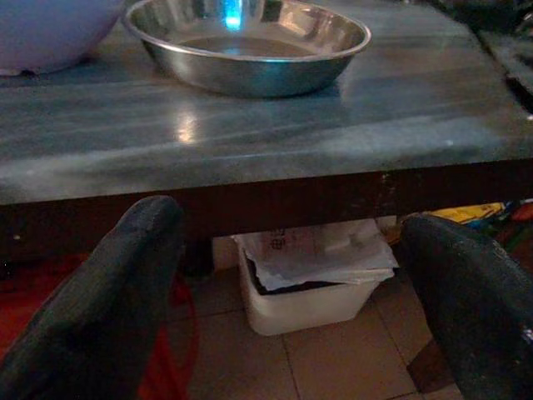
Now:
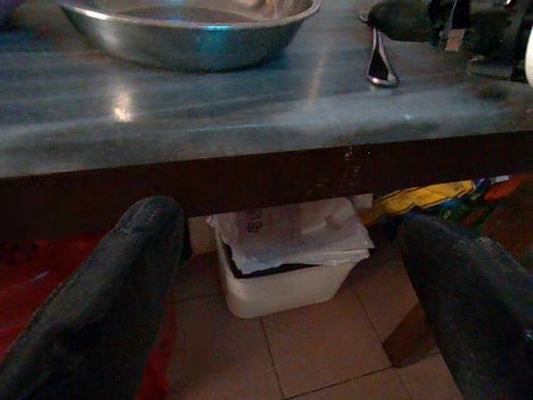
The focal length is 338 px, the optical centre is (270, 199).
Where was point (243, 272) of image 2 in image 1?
[267, 289]
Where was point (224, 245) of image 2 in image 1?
[248, 261]
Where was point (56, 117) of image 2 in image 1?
[130, 143]
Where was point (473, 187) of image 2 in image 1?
[502, 207]
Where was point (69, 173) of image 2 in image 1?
[139, 193]
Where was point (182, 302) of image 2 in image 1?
[204, 316]
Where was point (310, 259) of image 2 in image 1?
[333, 277]
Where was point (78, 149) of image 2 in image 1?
[150, 172]
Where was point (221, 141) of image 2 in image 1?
[275, 165]
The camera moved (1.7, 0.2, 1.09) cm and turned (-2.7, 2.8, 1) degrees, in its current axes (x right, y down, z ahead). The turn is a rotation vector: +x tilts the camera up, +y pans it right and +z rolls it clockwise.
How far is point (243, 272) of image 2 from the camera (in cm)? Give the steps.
Match in image 1: (267, 289)
Lens distortion: small
Without the rotation = (267, 289) rotated by (2.7, -2.8, -1) degrees = (252, 272)
Parallax in x = 252 - 243 = 9 px, too small to triangulate
Depth by eye: about 63.9 cm
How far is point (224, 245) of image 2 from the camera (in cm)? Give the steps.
Match in image 1: (248, 261)
Lens distortion: small
Without the rotation = (248, 261) rotated by (2.7, -2.8, -1) degrees = (233, 245)
Parallax in x = 233 - 224 = 9 px, too small to triangulate
Depth by eye: about 68.5 cm
